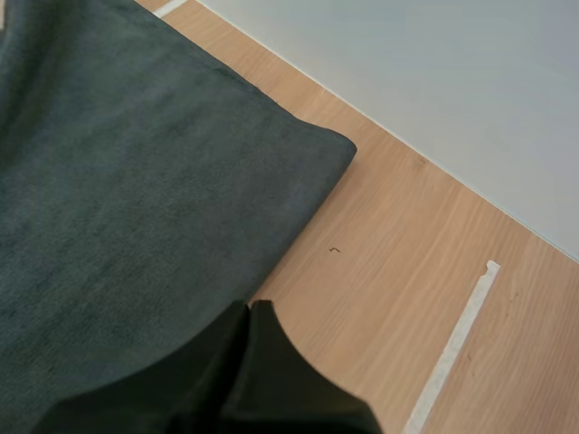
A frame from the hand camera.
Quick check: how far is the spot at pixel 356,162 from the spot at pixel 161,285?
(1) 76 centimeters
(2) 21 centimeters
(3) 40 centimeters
2
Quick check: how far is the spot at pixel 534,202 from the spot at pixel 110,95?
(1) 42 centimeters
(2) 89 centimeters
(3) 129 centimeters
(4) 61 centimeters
1
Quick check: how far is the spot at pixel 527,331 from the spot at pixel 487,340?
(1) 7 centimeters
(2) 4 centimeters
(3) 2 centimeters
2
